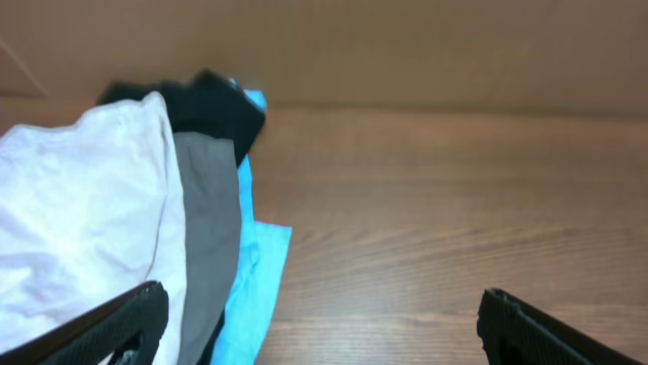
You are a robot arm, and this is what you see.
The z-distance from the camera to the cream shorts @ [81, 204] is forty-one centimetres.
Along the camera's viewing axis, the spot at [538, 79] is sixty-two centimetres out.
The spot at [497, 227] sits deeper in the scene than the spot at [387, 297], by eight centimetres.
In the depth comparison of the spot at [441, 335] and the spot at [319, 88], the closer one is the spot at [441, 335].
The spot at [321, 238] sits forty-eight centimetres from the camera.
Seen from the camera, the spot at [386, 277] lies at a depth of forty-six centimetres.
